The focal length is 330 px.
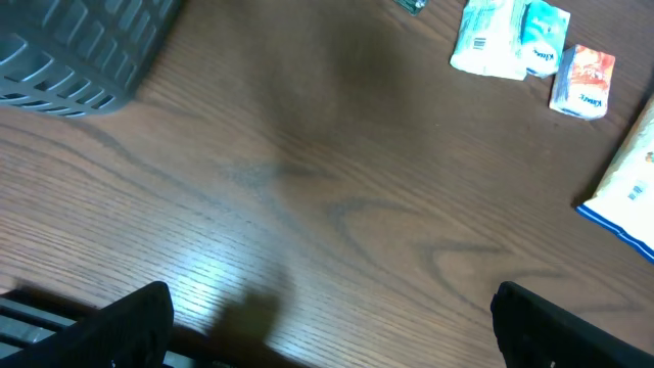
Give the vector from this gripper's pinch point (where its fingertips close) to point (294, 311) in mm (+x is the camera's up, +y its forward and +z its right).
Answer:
(-93, 236, -34)

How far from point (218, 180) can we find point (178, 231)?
0.201 feet

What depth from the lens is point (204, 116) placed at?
32.6cm

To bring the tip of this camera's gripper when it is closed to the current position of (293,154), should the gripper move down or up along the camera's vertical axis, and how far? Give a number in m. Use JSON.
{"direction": "up", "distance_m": 0.064}

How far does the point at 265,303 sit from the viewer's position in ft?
1.073

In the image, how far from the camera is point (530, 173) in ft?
1.265

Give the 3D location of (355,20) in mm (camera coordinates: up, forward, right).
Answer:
(177, 358, 27)

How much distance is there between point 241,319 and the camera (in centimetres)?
32.2

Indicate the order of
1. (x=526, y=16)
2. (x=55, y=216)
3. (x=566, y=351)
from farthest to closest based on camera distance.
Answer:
(x=526, y=16) > (x=55, y=216) > (x=566, y=351)

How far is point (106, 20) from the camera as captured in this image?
204mm

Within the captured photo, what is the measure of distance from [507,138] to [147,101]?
1.272ft

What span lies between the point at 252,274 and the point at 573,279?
0.371 metres

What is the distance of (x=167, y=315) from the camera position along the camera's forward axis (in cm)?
9.4

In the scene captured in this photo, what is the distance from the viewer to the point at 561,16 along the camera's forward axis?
0.369m

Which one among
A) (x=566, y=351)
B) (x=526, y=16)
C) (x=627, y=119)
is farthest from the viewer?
(x=627, y=119)

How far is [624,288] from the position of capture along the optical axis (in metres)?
0.400

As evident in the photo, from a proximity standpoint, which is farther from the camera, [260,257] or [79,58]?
[260,257]

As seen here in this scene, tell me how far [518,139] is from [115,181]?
43.1cm

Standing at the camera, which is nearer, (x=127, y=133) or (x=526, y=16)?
(x=127, y=133)

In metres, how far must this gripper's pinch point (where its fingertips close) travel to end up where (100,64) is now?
0.228

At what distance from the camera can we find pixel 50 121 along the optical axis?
302mm

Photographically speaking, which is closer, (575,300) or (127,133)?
(127,133)

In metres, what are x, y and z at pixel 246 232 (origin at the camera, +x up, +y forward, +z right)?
(-0.047, 0.327, -0.082)

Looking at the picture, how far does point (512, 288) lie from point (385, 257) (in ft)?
0.879

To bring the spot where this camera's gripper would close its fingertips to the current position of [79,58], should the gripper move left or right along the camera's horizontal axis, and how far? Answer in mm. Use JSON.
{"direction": "left", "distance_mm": 149}

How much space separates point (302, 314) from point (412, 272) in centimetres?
12.3

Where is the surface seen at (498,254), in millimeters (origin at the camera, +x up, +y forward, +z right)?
(-78, 373, 190)
